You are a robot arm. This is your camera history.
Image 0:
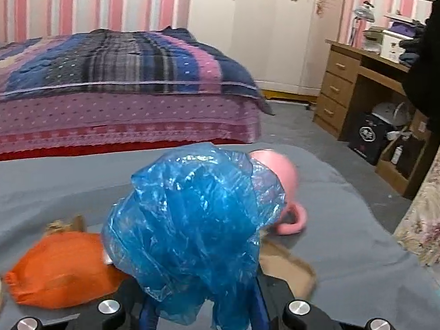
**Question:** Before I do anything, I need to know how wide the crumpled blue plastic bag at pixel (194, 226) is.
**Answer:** 5.1 cm.

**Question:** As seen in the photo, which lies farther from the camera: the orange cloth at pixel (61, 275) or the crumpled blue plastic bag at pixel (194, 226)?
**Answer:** The orange cloth.

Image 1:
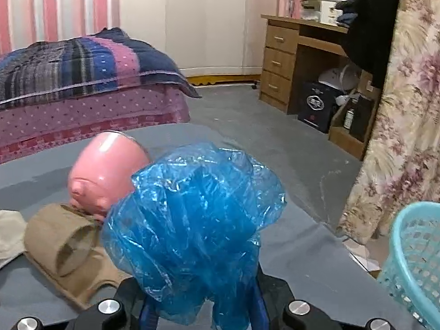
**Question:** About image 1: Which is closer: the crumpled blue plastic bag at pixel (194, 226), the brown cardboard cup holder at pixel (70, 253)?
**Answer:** The crumpled blue plastic bag.

